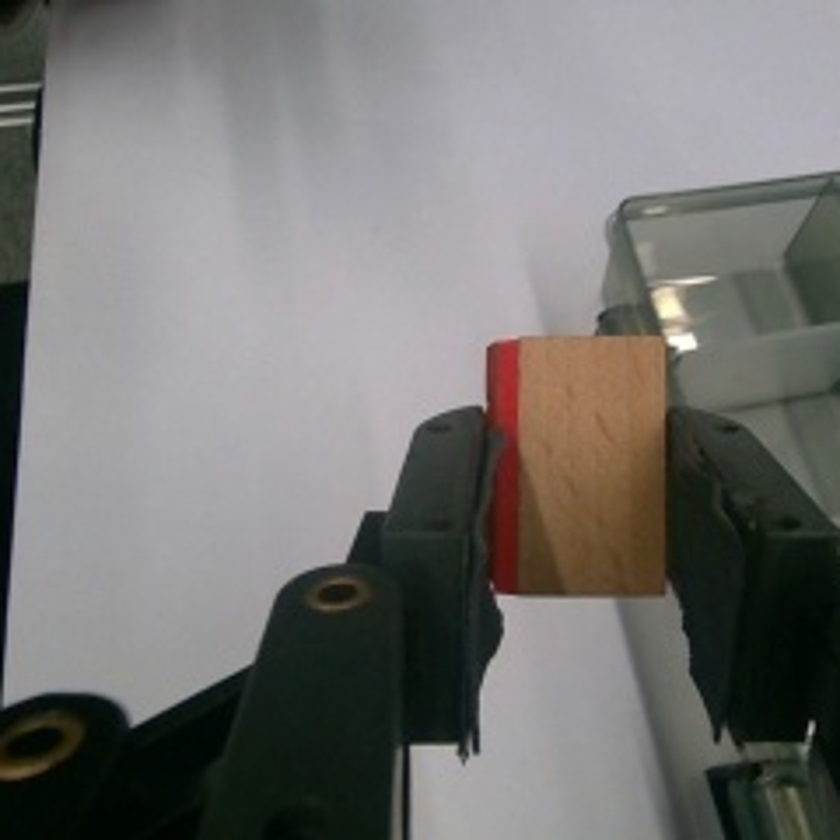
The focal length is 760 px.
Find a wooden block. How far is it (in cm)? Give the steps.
Position in the image: (575, 411)
Edge pixels: (577, 341), (577, 593)
Size in the image = 593 - 341 = 252 px
Physical size: about 3.1 cm
Distance = focal length * physical size / size in the image = 760 * 3.1 / 252 = 9.3 cm
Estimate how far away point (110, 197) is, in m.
0.25
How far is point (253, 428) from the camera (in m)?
0.22
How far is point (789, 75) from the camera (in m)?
0.29
